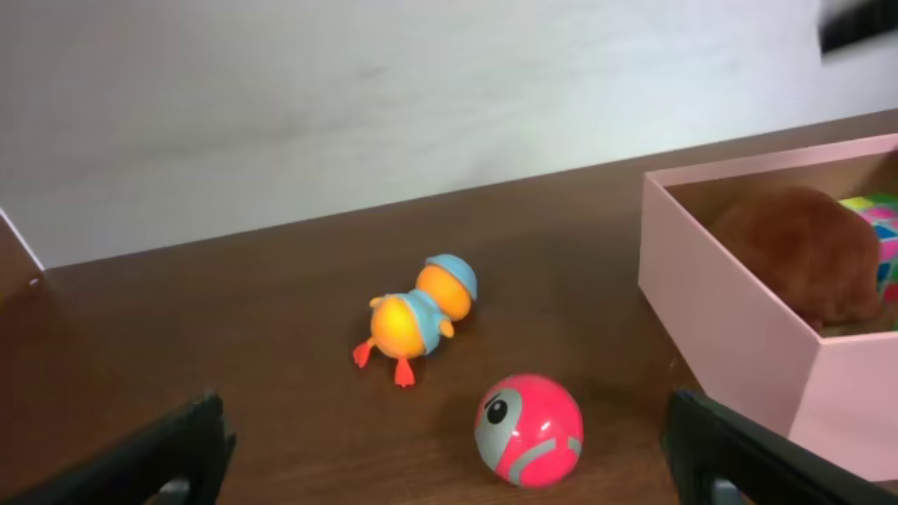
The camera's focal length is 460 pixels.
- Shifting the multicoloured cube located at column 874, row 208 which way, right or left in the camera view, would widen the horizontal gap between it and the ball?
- Right.
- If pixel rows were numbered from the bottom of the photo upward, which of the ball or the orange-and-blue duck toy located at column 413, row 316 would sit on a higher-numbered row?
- The orange-and-blue duck toy.
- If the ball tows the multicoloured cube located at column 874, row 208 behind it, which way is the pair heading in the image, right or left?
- Left.
